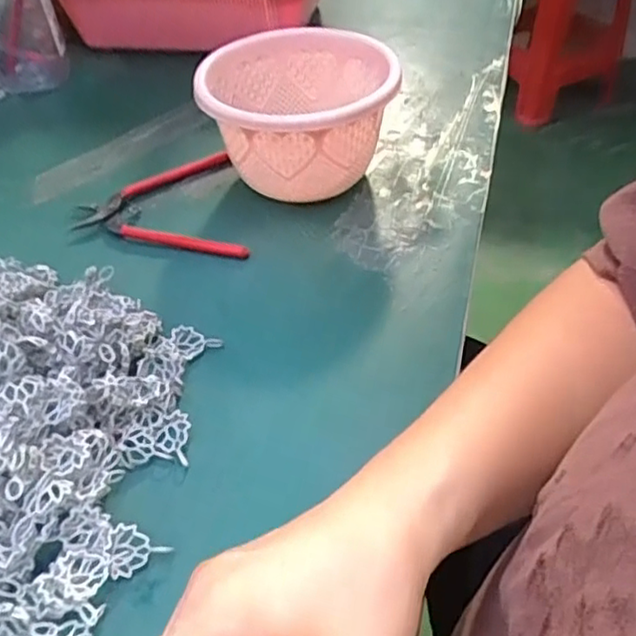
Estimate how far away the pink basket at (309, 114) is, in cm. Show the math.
Edges: (192, 88), (400, 88)
Actual size ~ 16.1 cm
Apparent size = 400 - 192 = 208 px
Focal length ~ 640 px
Depth = focal length * actual size / apparent size = 640 * 16.1 / 208 = 49.5 cm
